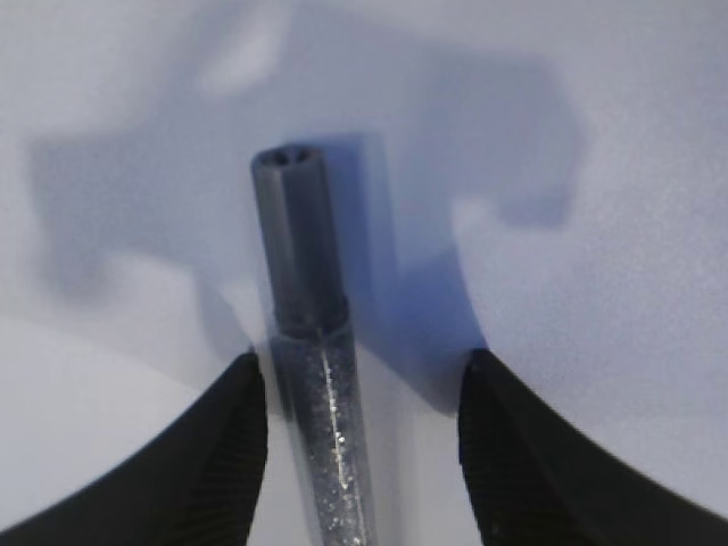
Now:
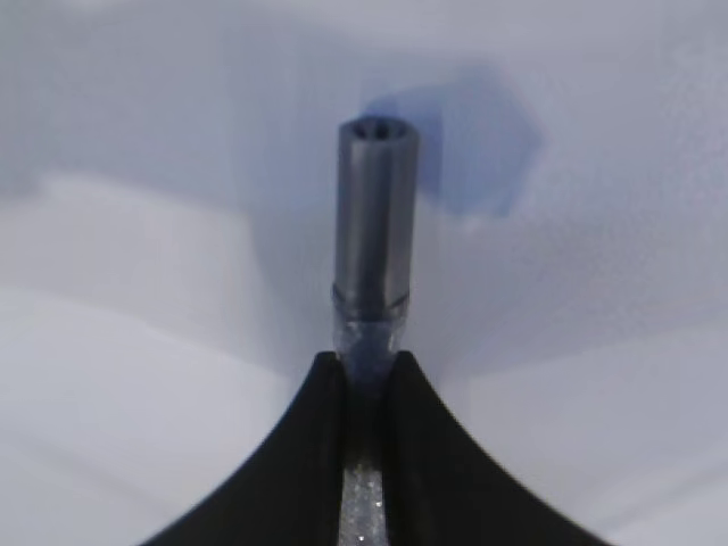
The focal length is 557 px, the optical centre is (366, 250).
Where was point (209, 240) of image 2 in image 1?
[196, 363]
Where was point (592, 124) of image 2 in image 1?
[528, 335]
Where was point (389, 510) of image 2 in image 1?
on the gripper
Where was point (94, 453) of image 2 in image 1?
out of view
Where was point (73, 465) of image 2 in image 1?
out of view
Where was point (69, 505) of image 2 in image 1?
out of view
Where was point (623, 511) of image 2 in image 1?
out of view
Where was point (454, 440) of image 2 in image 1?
on the gripper
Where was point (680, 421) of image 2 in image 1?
out of view
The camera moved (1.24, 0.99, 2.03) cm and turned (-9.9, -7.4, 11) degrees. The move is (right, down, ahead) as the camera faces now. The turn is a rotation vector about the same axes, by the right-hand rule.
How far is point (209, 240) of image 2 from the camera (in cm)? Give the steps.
In image 1: (196, 363)
Lens distortion: small
Corrected for the turn = (196, 363) rotated by (9.9, 7.4, -11) degrees = (289, 286)
Parallax in x = 289 - 209 = 80 px
Pixels from centre = 289 - 366 = -77 px
Depth = (focal length * move right - pixels from centre * move ahead) / parallax = (557 * 1.24 - (-77) * 2.03) / 80 = (690.68 - (-156.31)) / 80 = 846.99 / 80 = 10.6 cm
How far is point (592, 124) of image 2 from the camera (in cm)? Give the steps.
In image 1: (528, 335)
Lens distortion: small
Corrected for the turn = (528, 335) rotated by (9.9, 7.4, -11) degrees = (613, 199)
Parallax in y = 199 - 124 = 75 px
Pixels from centre = 199 - 250 = -51 px
Depth = (focal length * move down - pixels from centre * move ahead) / parallax = (557 * 0.99 - (-51) * 2.03) / 75 = (551.43 - (-103.53)) / 75 = 654.96 / 75 = 8.7 cm
